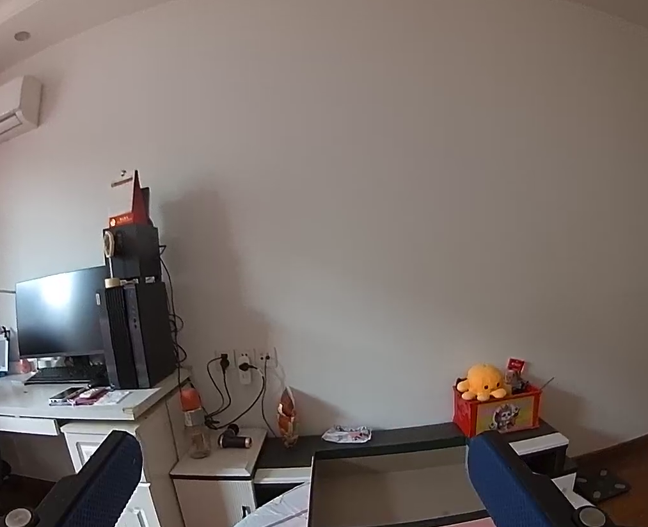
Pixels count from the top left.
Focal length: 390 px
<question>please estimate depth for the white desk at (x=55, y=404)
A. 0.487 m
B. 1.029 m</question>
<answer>B</answer>
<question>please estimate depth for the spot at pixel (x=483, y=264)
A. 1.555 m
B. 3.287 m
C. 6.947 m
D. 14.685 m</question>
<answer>A</answer>
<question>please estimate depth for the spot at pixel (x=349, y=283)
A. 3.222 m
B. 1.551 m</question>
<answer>B</answer>
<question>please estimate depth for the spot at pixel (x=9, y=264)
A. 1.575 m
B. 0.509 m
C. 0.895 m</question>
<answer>A</answer>
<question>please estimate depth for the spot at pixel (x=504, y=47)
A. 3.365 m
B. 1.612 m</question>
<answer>B</answer>
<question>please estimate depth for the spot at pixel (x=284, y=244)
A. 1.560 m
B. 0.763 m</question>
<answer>A</answer>
